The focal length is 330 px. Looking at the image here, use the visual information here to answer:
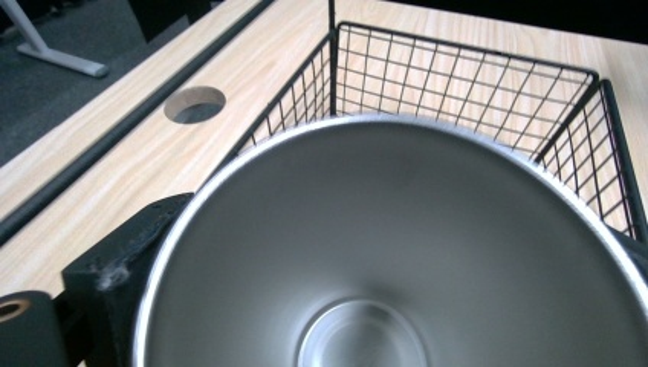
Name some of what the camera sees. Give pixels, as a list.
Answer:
- cup (396, 253)

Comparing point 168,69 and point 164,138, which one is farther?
point 168,69

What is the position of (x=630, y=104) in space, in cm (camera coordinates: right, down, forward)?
(25.7, -6.6, 27.7)

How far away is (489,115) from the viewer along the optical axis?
0.27 meters

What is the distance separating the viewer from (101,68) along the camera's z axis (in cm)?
140.4

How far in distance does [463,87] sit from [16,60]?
2029mm

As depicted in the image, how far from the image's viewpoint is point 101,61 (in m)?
1.50

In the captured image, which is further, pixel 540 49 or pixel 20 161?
pixel 540 49

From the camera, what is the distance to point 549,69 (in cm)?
31.0

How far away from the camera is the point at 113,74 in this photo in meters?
1.44

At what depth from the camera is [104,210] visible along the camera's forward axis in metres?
0.21

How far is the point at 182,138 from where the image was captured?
252 millimetres

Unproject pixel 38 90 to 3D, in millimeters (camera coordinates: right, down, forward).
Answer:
(-1190, -387, 1374)

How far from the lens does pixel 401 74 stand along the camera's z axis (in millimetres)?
304

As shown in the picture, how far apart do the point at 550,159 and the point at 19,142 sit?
1581mm

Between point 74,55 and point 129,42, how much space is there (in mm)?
248

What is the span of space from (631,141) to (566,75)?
0.284 ft

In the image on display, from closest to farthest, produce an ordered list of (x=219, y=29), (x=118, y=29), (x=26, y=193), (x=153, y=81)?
(x=26, y=193) < (x=153, y=81) < (x=219, y=29) < (x=118, y=29)
